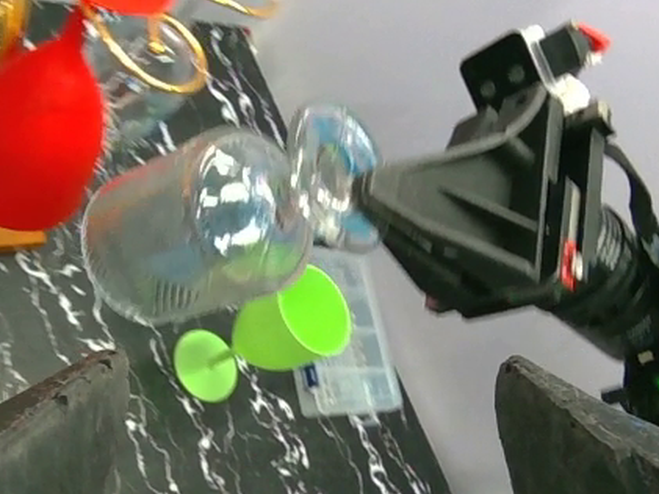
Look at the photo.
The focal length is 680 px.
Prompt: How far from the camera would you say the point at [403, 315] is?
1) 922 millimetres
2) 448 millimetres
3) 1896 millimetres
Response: 1) 922 millimetres

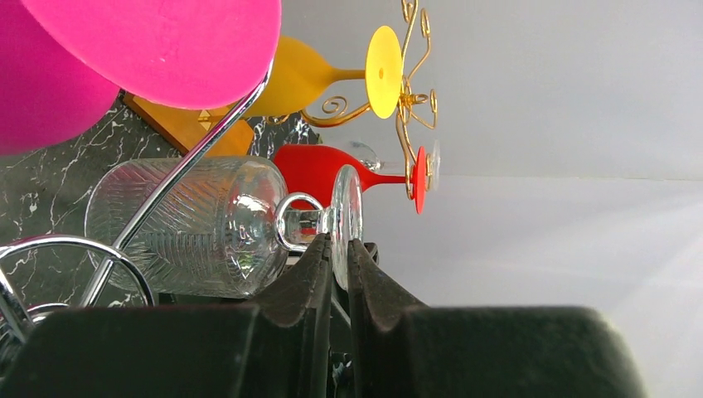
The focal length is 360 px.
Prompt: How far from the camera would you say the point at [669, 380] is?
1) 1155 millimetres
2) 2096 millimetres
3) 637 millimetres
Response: 3) 637 millimetres

